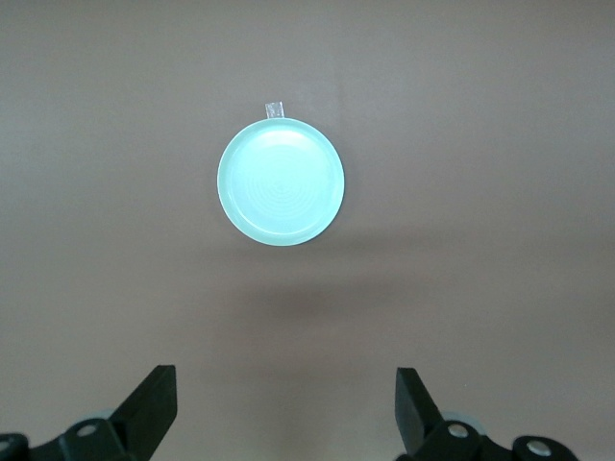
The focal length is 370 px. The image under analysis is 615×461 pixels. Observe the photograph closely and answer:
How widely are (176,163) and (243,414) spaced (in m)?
0.429

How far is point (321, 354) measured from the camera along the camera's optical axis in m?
0.607

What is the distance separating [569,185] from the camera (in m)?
0.543

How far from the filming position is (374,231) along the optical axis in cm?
56.6

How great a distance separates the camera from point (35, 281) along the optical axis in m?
0.599

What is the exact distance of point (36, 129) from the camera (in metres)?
0.553

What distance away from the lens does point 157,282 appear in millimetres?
593

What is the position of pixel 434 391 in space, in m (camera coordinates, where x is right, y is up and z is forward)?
(0.205, -0.259, 0.611)

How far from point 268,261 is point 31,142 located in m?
0.400

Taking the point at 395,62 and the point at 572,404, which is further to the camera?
the point at 572,404

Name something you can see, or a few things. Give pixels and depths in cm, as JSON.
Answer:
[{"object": "pale green plate", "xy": [281, 183], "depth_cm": 55.5}]

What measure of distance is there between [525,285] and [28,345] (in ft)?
2.677

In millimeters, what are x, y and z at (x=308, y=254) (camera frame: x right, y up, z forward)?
(-2, -30, 576)

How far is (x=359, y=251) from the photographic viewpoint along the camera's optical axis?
0.572 meters

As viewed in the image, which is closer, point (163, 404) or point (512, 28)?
point (163, 404)

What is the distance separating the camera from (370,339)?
0.599 m

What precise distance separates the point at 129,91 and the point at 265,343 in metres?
0.436

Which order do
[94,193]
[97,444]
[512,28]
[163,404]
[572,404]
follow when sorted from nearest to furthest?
[97,444] < [163,404] < [512,28] < [94,193] < [572,404]
